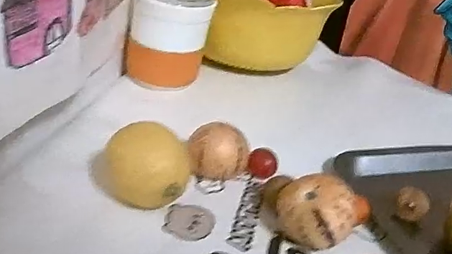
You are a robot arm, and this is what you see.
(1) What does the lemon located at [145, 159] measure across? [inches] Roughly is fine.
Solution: 2
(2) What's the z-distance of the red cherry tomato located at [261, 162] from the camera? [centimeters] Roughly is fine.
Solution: 41
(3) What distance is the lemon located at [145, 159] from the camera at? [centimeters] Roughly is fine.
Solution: 34
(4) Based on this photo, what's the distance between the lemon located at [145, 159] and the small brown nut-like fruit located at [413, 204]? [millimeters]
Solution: 204
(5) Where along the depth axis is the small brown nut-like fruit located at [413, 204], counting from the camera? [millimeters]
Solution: 383
